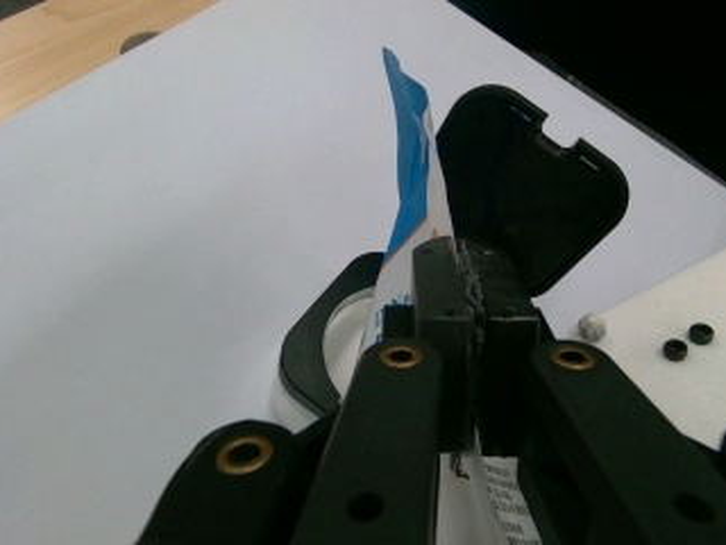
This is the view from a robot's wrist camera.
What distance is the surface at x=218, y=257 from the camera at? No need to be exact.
29 centimeters
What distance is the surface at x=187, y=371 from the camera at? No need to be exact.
26 centimeters
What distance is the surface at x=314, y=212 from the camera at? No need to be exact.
32 centimeters
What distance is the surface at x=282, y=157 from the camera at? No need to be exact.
34 centimeters
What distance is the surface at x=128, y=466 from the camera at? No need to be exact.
23 centimeters
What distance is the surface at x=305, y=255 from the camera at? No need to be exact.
31 centimeters
